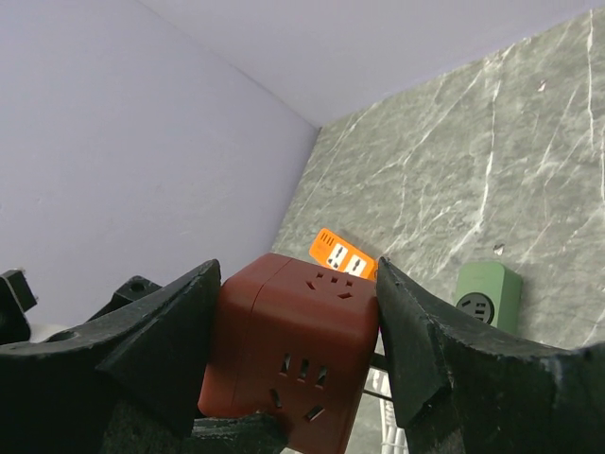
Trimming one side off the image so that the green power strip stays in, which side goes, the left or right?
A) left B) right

A

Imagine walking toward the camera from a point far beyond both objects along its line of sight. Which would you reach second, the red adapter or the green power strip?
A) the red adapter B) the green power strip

A

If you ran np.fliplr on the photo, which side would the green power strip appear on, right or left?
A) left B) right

A

